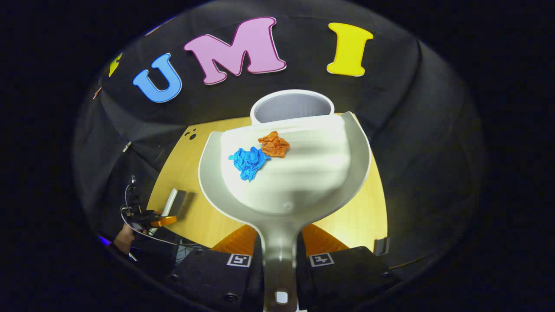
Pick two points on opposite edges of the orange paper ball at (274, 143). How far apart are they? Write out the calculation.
Real size ≈ 3.2 cm
Edges: (265, 154), (281, 137)
Size in pixels = √((281 − 265)² + (154 − 137)²) = 23 px
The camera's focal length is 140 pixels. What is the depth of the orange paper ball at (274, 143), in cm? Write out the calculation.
Depth = focal length × real size / size in pixels = 140 × 3.2 / 23 = 19.5 cm
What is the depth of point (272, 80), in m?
0.461
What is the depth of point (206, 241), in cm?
33.7
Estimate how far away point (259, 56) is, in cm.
34.0
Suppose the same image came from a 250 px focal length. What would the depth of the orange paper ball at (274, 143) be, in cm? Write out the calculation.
Depth = focal length × real size / size in pixels = 250 × 3.2 / 23 = 34.8 cm
